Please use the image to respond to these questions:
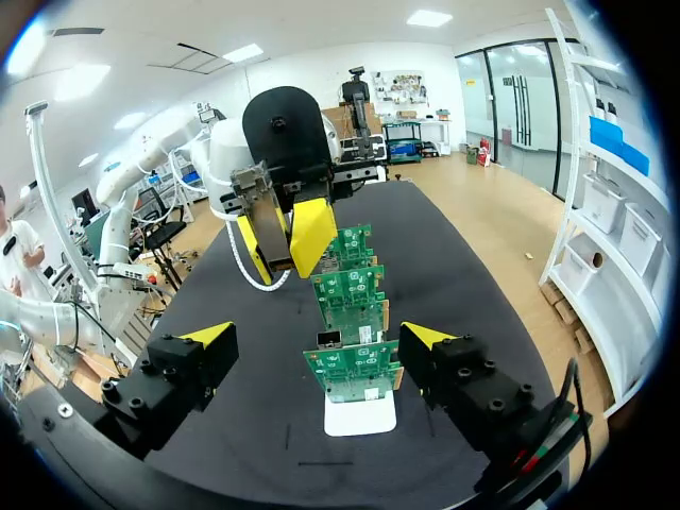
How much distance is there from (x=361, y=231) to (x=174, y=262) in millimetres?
2601

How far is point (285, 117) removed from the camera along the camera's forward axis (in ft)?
0.513

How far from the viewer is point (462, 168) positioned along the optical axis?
9.498ft

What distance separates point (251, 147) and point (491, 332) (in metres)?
0.368

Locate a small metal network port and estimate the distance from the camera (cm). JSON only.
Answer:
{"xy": [329, 341], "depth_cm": 13.2}

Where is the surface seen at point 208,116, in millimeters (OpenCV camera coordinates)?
(-2154, -2415, 3194)

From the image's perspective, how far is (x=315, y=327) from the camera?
325 millimetres

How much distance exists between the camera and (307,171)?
0.544ft

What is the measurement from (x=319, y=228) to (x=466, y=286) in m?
0.324

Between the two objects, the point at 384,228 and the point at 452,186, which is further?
the point at 452,186

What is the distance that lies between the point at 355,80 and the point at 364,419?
8.507 ft

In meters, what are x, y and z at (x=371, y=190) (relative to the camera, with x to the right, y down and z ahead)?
(0.152, -0.191, 0.726)

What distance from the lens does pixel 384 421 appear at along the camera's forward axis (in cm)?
18.5

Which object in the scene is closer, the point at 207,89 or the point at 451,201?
the point at 451,201

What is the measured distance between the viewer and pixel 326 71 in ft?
9.541

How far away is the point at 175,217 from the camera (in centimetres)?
260.4

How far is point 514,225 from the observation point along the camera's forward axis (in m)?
1.516

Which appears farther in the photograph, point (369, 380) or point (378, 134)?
point (378, 134)
